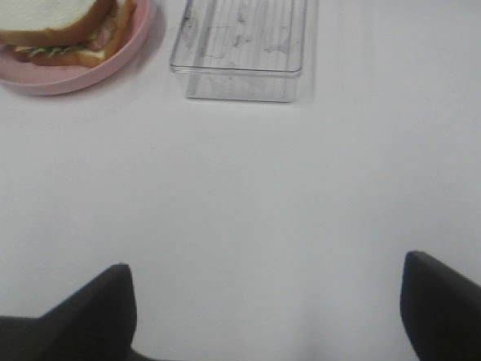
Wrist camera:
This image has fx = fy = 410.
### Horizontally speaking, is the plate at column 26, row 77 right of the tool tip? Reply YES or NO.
NO

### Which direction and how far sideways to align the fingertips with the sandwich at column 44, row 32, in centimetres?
Roughly 21.6 centimetres left for the sandwich at column 44, row 32.

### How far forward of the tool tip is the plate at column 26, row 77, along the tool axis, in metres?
That'd be 0.371 metres.

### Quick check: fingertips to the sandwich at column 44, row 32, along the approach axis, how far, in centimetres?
Something like 35.5 centimetres.

